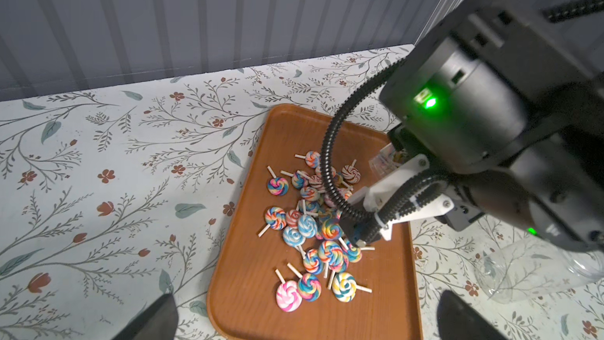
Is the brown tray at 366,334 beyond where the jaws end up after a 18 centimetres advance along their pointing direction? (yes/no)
no

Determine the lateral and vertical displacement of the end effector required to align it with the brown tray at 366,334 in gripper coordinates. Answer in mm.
62 millimetres right and 186 millimetres down

